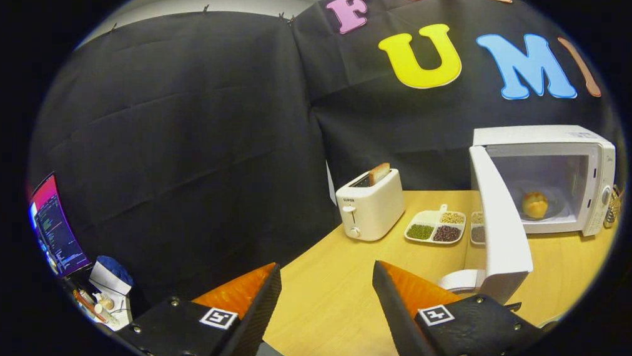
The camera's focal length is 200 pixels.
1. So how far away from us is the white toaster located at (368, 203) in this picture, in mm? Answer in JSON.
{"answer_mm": 475}
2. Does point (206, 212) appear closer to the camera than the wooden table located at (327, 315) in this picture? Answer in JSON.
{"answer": false}
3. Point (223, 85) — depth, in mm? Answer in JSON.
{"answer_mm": 672}
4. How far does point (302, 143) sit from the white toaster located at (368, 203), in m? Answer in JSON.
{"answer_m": 0.546}
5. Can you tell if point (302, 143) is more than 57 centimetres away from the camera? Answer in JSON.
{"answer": true}
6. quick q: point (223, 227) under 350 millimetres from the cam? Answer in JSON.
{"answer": false}
